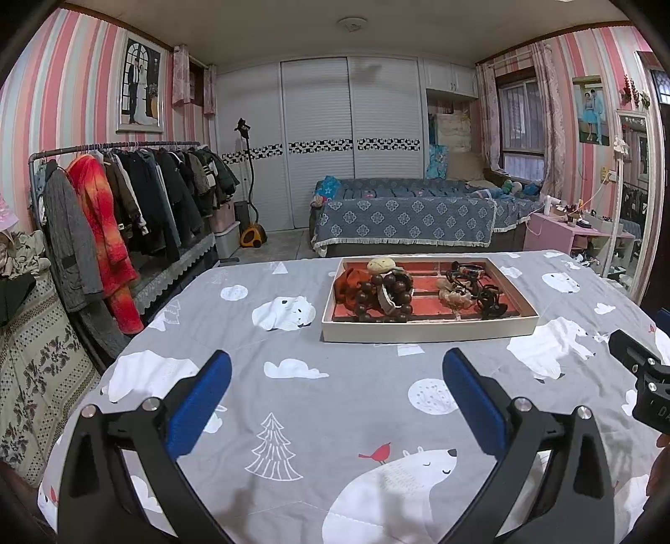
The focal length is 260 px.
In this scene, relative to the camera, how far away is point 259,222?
3.600 m

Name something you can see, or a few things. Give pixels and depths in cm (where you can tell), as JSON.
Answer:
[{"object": "bedspread", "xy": [318, 393], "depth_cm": 27.3}, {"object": "tray", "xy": [427, 329], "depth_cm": 32.4}, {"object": "dark bead bracelet", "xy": [383, 295]}]

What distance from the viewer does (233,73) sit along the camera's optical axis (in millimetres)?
2626

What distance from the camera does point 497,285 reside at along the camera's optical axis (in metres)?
0.450

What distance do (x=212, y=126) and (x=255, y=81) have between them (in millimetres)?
885

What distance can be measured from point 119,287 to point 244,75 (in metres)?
3.353

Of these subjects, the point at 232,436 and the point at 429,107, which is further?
the point at 429,107

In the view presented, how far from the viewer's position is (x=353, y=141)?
125.98 inches

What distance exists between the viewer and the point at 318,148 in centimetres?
323.8

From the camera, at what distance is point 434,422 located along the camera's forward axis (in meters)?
0.219

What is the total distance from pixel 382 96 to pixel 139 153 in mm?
3084

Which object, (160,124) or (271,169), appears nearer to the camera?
(160,124)

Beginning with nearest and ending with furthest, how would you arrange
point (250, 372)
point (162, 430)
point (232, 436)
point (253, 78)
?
point (162, 430) < point (232, 436) < point (250, 372) < point (253, 78)

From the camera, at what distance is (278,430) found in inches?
8.92

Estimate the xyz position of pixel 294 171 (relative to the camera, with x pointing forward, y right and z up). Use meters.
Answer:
(3.355, -0.564, 1.431)

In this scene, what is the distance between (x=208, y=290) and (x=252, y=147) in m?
3.340

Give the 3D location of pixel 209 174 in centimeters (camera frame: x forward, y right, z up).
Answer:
(197.0, -111.7, 88.8)

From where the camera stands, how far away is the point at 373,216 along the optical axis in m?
1.621
